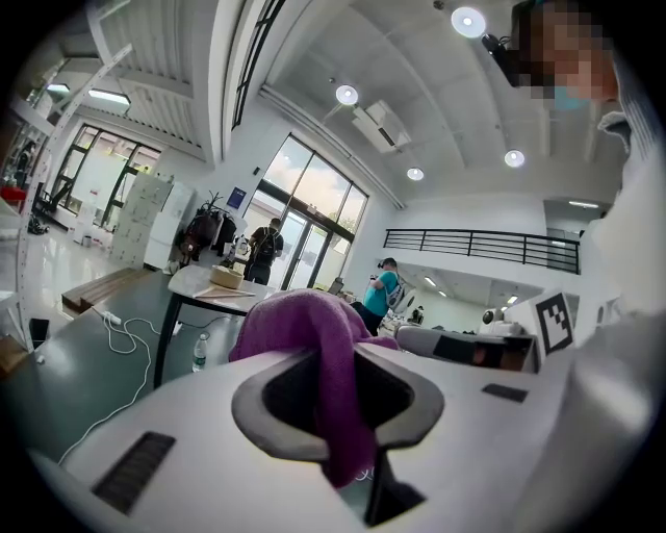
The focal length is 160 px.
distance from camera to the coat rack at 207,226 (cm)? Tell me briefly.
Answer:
Along the camera's viewing axis, the coat rack at 207,226 is 237.1cm out.
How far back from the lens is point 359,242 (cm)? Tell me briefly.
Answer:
The depth of point 359,242 is 552.3cm.
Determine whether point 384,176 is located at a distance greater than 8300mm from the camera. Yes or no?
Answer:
No
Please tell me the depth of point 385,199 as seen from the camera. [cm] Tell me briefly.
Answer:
The estimated depth of point 385,199 from the camera is 603.3cm.
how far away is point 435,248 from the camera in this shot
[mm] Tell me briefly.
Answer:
Along the camera's viewing axis, point 435,248 is 4496mm out.
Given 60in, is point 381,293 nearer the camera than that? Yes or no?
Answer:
No
